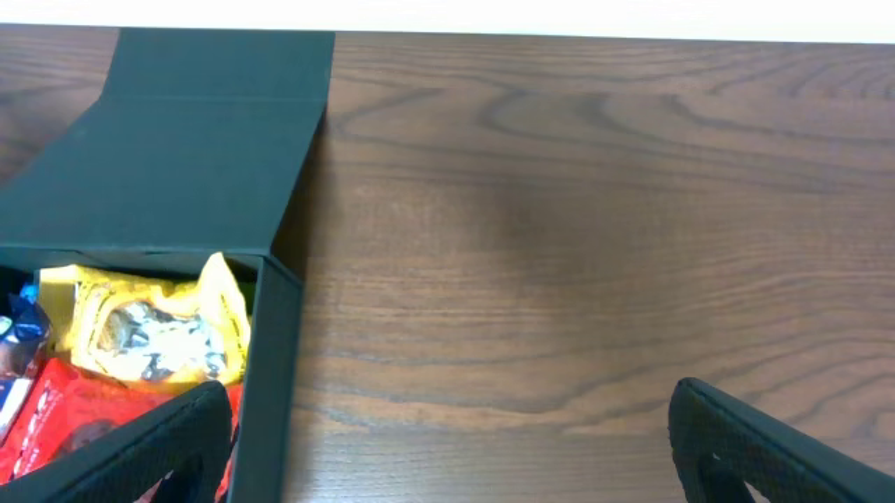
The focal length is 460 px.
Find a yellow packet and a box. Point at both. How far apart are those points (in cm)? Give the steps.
Yellow packet: at (154, 333), depth ≈ 28.5 cm
Box: at (157, 189), depth ≈ 31.0 cm
Gap in the image plane ≈ 9.6 cm
Depth gap = 31.0 - 28.5 = 2.5 cm
Straight-line distance = sqrt(gap in the image plane^2 + depth gap^2) = sqrt(9.6^2 + 2.5^2) = 9.9 cm
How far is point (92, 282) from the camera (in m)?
0.29
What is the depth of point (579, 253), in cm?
36.3
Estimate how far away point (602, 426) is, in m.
0.32
